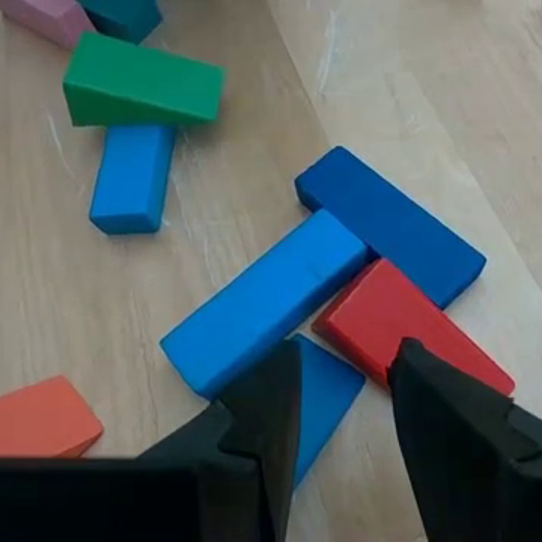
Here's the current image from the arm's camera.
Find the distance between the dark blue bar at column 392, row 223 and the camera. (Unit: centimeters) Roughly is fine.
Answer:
approx. 17 centimeters
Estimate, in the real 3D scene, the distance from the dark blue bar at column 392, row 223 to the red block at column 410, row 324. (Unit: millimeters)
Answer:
approx. 39 millimeters
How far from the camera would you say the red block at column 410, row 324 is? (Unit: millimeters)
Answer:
approx. 151 millimeters
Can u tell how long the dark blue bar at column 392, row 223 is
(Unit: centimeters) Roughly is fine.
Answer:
approx. 7 centimeters
